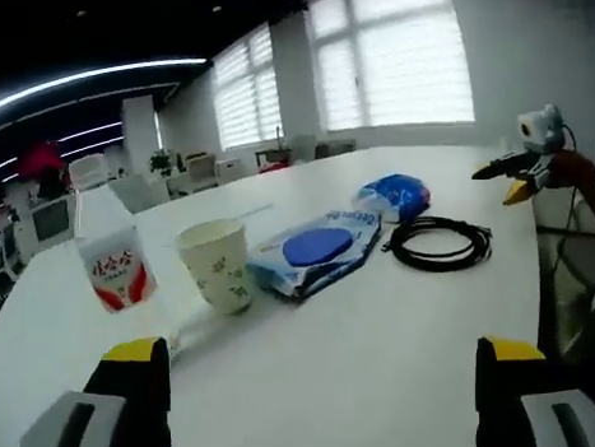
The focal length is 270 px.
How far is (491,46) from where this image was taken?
1.414 metres

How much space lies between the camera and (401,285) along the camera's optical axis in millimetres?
256

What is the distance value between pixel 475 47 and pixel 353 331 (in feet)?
8.057

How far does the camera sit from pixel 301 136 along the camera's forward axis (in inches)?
104.91

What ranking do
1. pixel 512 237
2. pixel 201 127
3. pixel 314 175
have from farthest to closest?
pixel 201 127 > pixel 314 175 > pixel 512 237

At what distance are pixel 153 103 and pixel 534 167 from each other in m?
6.994

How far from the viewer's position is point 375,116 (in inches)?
98.74

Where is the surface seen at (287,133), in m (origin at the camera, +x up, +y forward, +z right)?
(1.200, 3.484, -0.154)

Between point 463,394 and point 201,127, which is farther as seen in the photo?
point 201,127

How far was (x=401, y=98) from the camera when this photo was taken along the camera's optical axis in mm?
2235

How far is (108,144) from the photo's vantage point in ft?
15.763

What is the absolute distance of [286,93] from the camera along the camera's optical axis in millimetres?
3282

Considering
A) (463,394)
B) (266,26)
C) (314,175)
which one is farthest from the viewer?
(266,26)

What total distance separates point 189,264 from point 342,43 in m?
3.052

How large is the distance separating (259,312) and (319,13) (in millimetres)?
3438

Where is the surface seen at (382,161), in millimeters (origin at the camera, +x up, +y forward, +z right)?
(282, 1156, 380)

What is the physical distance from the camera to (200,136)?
5.474 meters

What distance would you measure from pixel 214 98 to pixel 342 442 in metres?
5.483

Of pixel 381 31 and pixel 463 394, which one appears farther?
pixel 381 31

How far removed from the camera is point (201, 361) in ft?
0.647

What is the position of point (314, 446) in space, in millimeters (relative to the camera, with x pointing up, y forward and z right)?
(-127, 116, 5)

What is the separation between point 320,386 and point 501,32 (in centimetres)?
255.2

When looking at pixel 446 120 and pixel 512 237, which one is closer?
pixel 512 237
